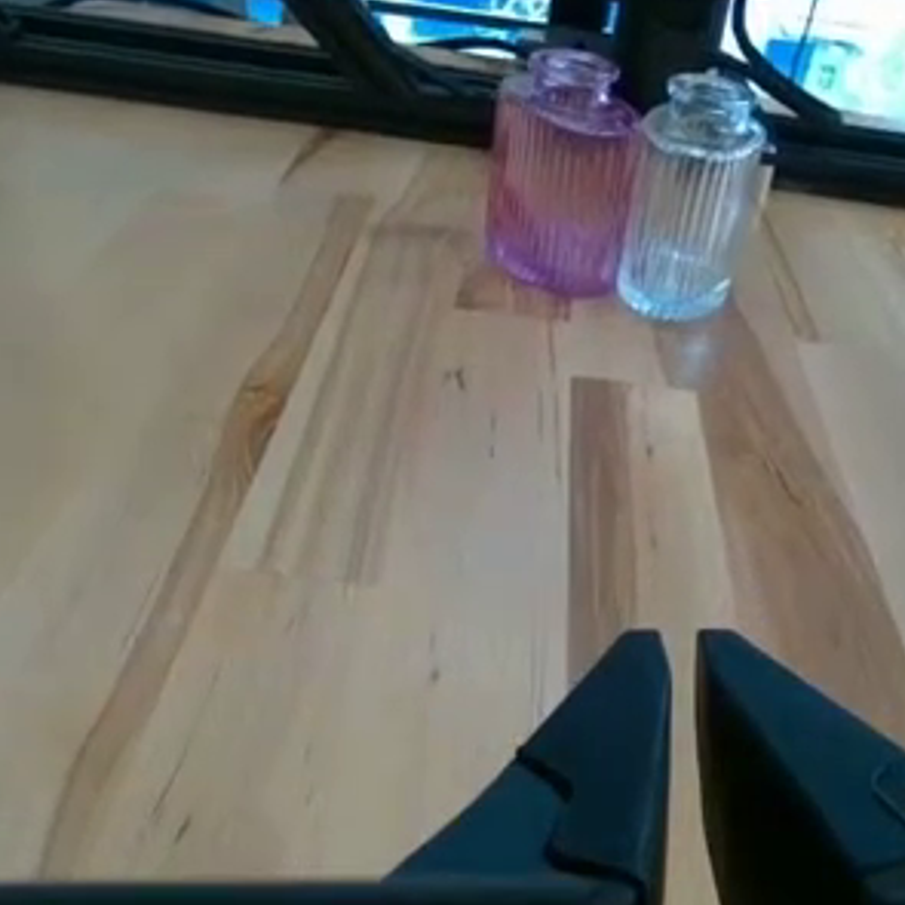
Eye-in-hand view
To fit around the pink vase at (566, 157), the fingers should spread 5 centimetres.
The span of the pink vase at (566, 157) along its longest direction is 9 centimetres.
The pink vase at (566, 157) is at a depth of 37 centimetres.
